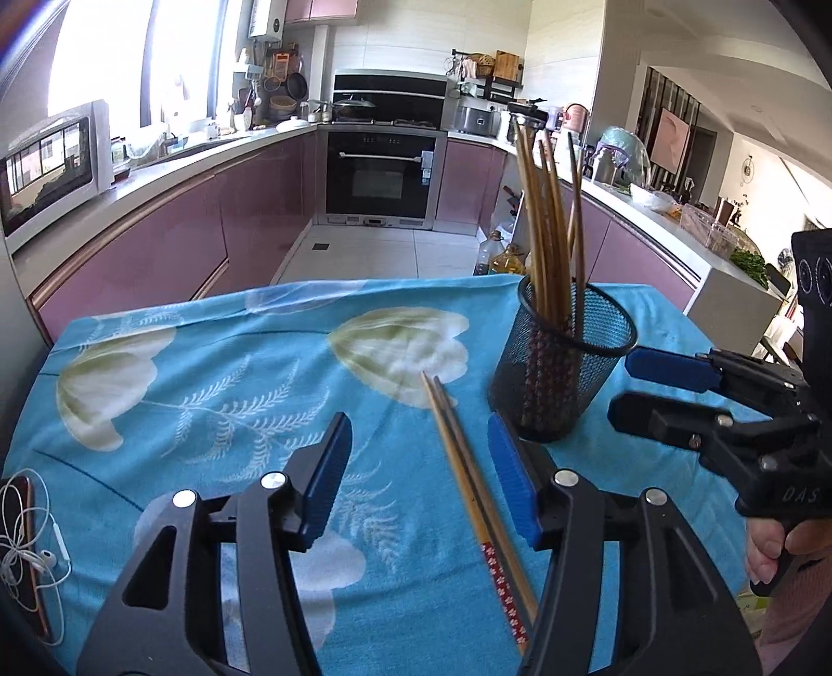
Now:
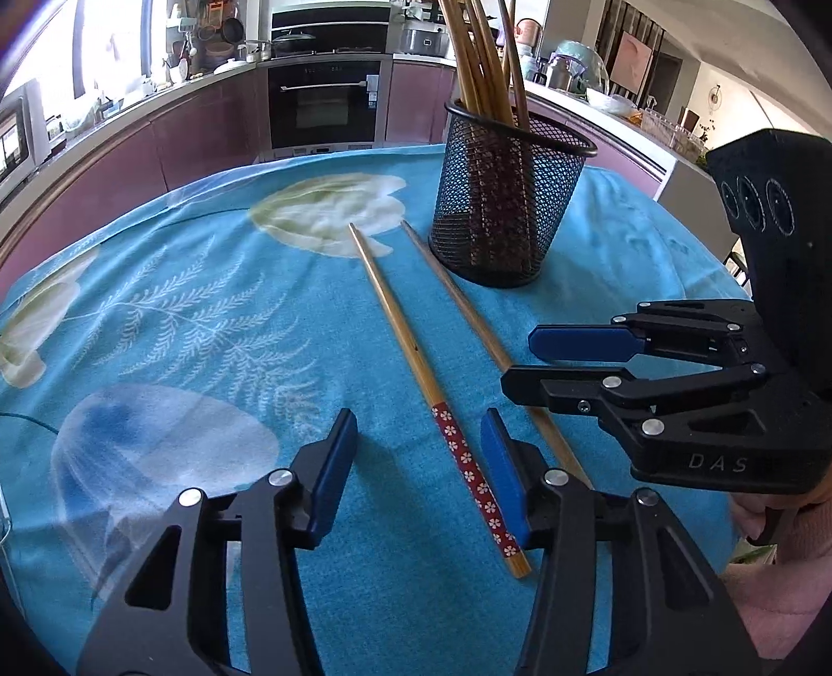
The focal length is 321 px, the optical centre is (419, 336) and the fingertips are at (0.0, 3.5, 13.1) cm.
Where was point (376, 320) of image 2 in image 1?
[443, 470]
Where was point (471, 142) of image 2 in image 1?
[536, 337]
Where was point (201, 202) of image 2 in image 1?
[281, 315]
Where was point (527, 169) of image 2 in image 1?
[578, 364]
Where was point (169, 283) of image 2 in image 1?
[258, 402]
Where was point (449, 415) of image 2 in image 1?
[493, 551]
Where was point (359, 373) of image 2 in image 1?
[429, 514]
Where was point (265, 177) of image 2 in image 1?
[342, 301]
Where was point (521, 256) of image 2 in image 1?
[562, 419]
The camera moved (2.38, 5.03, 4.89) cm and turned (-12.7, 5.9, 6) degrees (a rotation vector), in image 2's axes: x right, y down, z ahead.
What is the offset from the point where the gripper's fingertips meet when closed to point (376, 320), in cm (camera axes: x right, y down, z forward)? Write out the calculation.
Same point in image 1: (443, 470)
Lens distortion: too large to triangulate
Estimated depth ≈ 16.5 cm
Right of the camera = (x - centre x) · depth / focal length = (376 - 419) · 16.5 / 321 = -2.2 cm
Down from the camera = (y - centre y) · depth / focal length = (320 - 336) · 16.5 / 321 = -0.8 cm
Offset = (right, down, depth) - fingertips = (-2.2, -0.8, 16.5) - (0.0, 3.5, 13.1) = (-2.2, -4.3, 3.4) cm
Would closing now pinch that exact spot? no
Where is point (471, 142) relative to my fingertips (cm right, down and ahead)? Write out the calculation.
Same point in image 1: (536, 337)
Lens distortion: too large to triangulate
Estimated depth ≈ 13.8 cm
Right of the camera ≈ 2.6 cm
Down from the camera ≈ -9.7 cm
Offset = (right, down, depth) - fingertips = (2.6, -9.7, 13.8) - (0.0, 3.5, 13.1) = (2.6, -13.2, 0.7) cm
Would closing now pinch that exact spot? no
